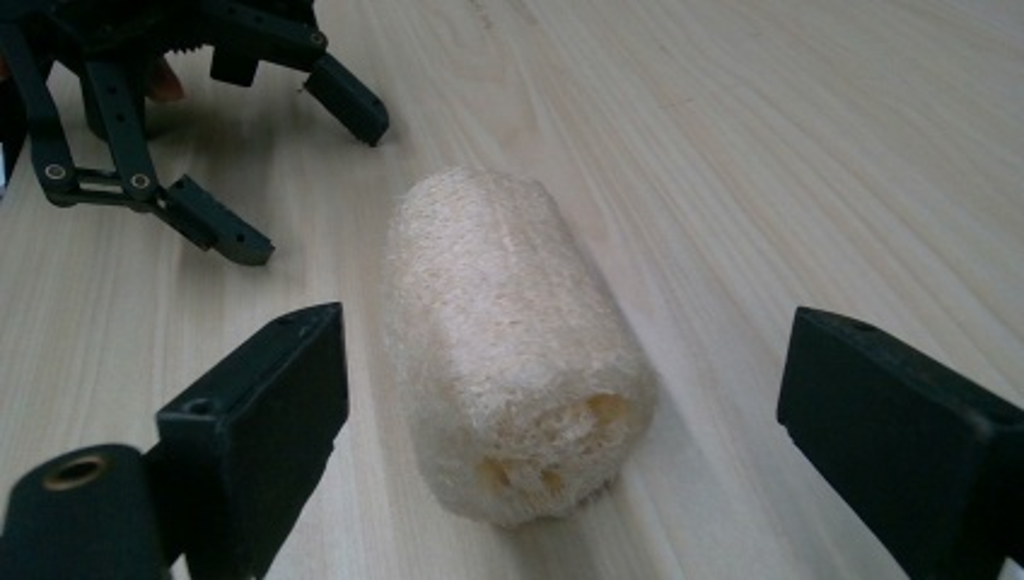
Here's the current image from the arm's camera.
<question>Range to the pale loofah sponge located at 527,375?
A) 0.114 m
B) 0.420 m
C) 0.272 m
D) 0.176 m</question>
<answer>A)</answer>
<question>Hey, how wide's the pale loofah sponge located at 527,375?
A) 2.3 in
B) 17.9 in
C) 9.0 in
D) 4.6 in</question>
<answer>A)</answer>
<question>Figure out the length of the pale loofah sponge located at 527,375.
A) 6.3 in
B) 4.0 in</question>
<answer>B)</answer>
